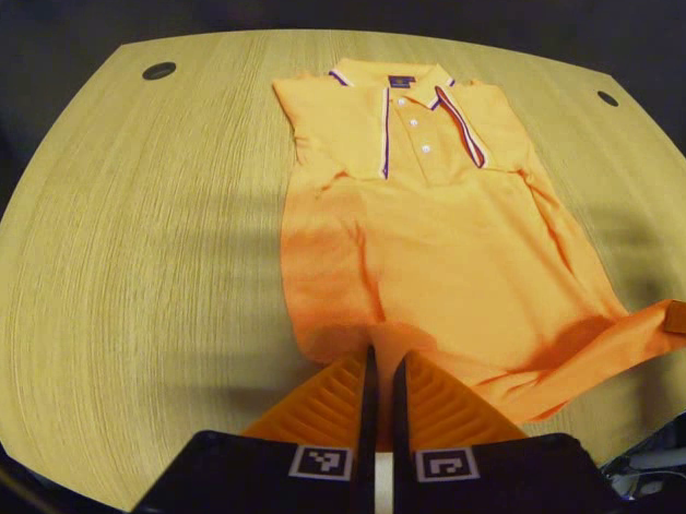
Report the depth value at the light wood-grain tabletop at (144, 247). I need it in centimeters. about 28.9 cm
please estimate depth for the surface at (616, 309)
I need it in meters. about 0.266 m
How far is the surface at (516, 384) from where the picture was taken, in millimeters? about 206 mm
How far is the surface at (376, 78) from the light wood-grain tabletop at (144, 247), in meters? about 0.383 m
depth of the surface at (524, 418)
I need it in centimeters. about 20.3 cm
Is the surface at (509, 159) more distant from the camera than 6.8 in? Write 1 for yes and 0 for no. 1
